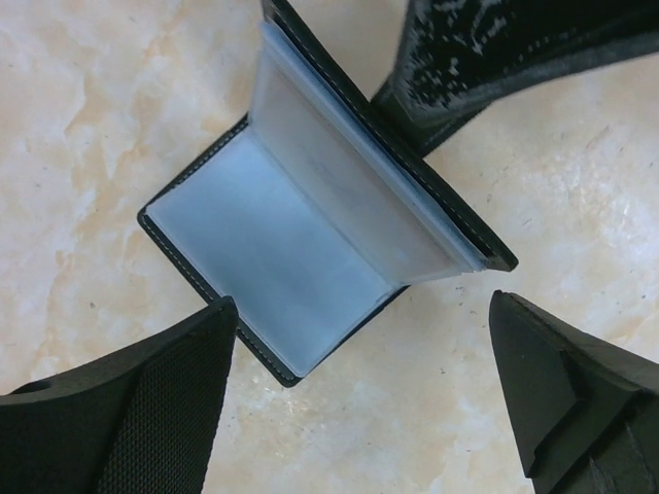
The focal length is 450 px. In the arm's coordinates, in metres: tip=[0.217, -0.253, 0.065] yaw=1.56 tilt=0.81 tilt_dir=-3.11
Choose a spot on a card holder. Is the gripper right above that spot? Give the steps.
Card holder: pixel (303, 221)
Going straight down, the gripper lands at: (374, 285)
Gap right in the image ≈ -0.030 m
Gap up in the image ≈ 0.028 m
Image right, in the arm's axes = (cos(yaw), sin(yaw)) = (cos(1.56), sin(1.56)) = (0.011, 1.000)
Image up, in the arm's axes = (-sin(yaw), cos(yaw)) = (-1.000, 0.011)
Move = gap right × image right + gap up × image up = -0.030 × (0.011, 1.000) + 0.028 × (-1.000, 0.011) = (-0.028, -0.030) m
Goal = tip + move = (0.217, -0.253) + (-0.028, -0.030) = (0.189, -0.283) m
Distance to move = √((-0.028)² + (-0.030)²) = 0.041 m
Lined up (within 0.02 m)? 0.041 ≥ 0.02, so no
